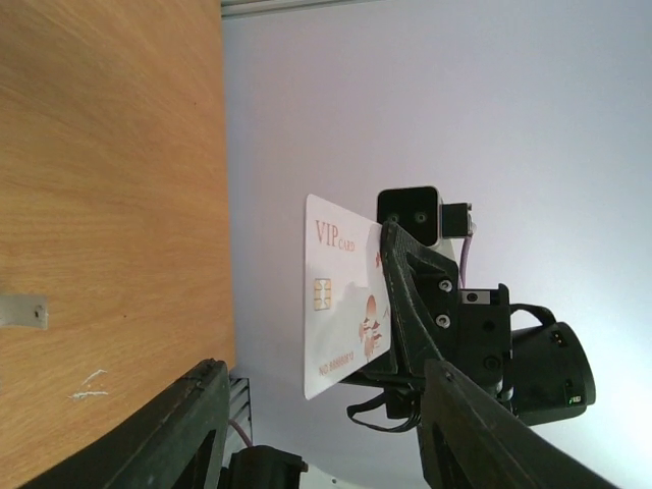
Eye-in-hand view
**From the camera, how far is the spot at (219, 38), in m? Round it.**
0.73

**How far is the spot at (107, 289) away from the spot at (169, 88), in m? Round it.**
0.29

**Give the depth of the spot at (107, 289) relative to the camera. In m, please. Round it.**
0.38

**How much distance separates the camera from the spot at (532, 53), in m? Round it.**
0.72

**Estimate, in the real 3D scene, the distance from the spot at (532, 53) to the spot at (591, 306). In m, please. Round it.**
0.46

